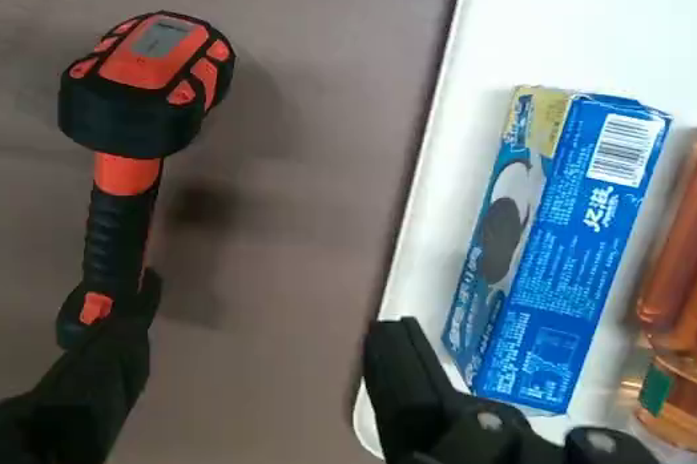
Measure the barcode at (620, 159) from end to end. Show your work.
True size ≈ 3.3 cm
Edges: (613, 183), (635, 118)
Apparent size = √((635 − 613)² + (183 − 118)²) = 69 px
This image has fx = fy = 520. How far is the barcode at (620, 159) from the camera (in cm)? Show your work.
Distance = focal length × true size / apparent size = 520 × 3.3 / 69 = 24.9 cm
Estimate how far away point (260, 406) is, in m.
0.366
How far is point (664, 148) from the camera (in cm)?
30.8
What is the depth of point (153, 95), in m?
0.237
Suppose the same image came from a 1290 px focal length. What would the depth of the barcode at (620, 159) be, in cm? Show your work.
Distance = focal length × true size / apparent size = 1290 × 3.3 / 69 = 61.7 cm
